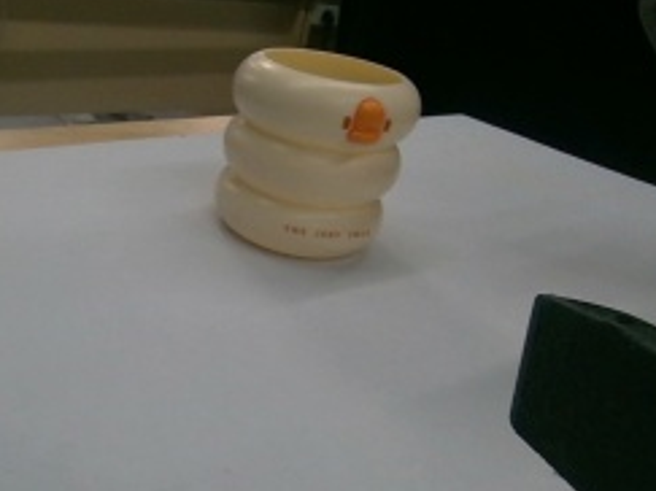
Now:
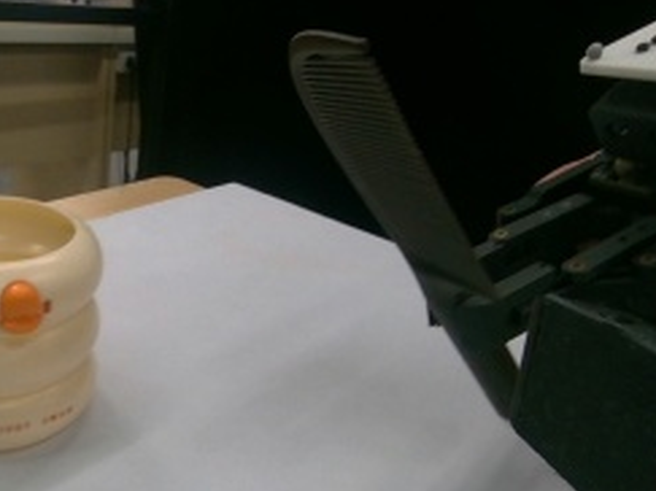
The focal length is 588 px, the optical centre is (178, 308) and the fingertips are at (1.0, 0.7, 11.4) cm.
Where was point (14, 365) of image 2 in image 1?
[334, 180]
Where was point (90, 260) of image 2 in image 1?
[416, 99]
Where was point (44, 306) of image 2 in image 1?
[385, 124]
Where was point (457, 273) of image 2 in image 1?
out of view
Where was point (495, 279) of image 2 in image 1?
out of view
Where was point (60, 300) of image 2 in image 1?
[397, 123]
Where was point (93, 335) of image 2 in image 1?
[393, 179]
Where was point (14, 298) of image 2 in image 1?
[366, 111]
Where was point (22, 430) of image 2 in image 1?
[333, 238]
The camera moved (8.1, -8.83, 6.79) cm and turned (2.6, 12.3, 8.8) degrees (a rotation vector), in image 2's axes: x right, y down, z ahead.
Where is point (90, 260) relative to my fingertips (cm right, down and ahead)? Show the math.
Same point in image 1: (416, 99)
Lens distortion: small
Corrected for the turn = (416, 99) rotated by (-2.6, -12.3, -8.8) degrees = (247, 117)
Parallax in x = 247 - 90 = 157 px
Pixels from centre = 247 - 178 = 69 px
Depth = (focal length * move right - pixels from centre * move ahead) / parallax = (588 * 8.1 - 69 * 6.79) / 157 = (4762.8 - 468.51) / 157 = 4294.29 / 157 = 27.4 cm
Right of the camera = (x - centre x) * depth / focal length = (90 - 178) * 27.4 / 588 = -4.1 cm
Down from the camera = (y - centre y) * depth / focal length = (260 - 308) * 27.4 / 588 = -2.2 cm
Offset = (right, down, depth) - fingertips = (-4.1, -2.2, 27.4) - (1.0, 0.7, 11.4) = (-5.1, -2.9, 16.0) cm
Between the fingers? no
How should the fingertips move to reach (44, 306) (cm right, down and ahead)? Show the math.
Same point in image 1: (385, 124)
Lens distortion: small
Corrected for the turn = (385, 124) rotated by (-2.6, -12.3, -8.8) degrees = (224, 142)
Parallax in x = 224 - 44 = 180 px
Pixels from centre = 224 - 178 = 46 px
Depth = (focal length * move right - pixels from centre * move ahead) / parallax = (588 * 8.1 - 46 * 6.79) / 180 = (4762.8 - 312.34) / 180 = 4450.46 / 180 = 24.7 cm
Right of the camera = (x - centre x) * depth / focal length = (44 - 178) * 24.7 / 588 = -5.6 cm
Down from the camera = (y - centre y) * depth / focal length = (306 - 308) * 24.7 / 588 = -0.1 cm
Offset = (right, down, depth) - fingertips = (-5.6, -0.1, 24.7) - (1.0, 0.7, 11.4) = (-6.6, -0.8, 13.3) cm
Between the fingers? no
